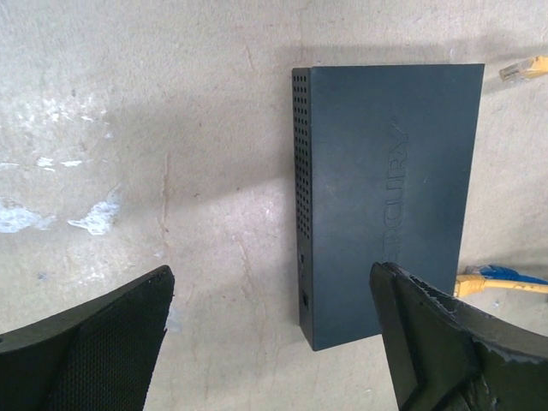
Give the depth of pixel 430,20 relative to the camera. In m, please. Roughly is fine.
0.20 metres, roughly.
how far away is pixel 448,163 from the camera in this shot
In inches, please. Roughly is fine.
8 inches.
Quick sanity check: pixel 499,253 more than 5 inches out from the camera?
yes
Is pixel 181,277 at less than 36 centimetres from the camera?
yes
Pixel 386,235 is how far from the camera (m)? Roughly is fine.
Around 0.20 metres.
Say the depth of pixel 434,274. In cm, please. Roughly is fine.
Around 22 centimetres.
